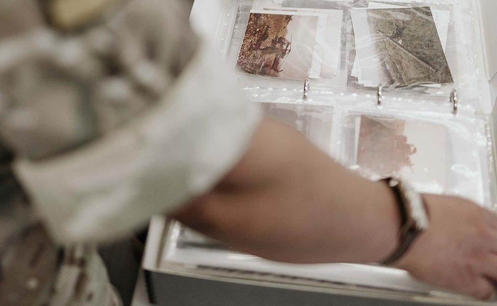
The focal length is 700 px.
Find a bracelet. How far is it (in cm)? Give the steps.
Position in the image: (407, 217)
Edges: (400, 258), (408, 184)
Apparent size = sqrt((408 - 400)**2 + (258 - 184)**2) = 74 px
Actual size ~ 6.6 cm
Distance = focal length * actual size / apparent size = 700 * 6.6 / 74 = 62.4 cm
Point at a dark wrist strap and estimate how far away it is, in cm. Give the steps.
Position in the image: (405, 225)
Edges: (399, 184), (400, 258)
Apparent size = sqrt((400 - 399)**2 + (258 - 184)**2) = 74 px
Actual size ~ 6.5 cm
Distance = focal length * actual size / apparent size = 700 * 6.5 / 74 = 61.5 cm
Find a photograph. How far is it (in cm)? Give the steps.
Position in the image: (402, 150)
Edges: (355, 136), (446, 162)
Apparent size = sqrt((446 - 355)**2 + (162 - 136)**2) = 95 px
Actual size ~ 11.7 cm
Distance = focal length * actual size / apparent size = 700 * 11.7 / 95 = 86.2 cm
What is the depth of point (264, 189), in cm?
48.2
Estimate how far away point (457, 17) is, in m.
1.033
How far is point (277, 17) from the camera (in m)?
1.032
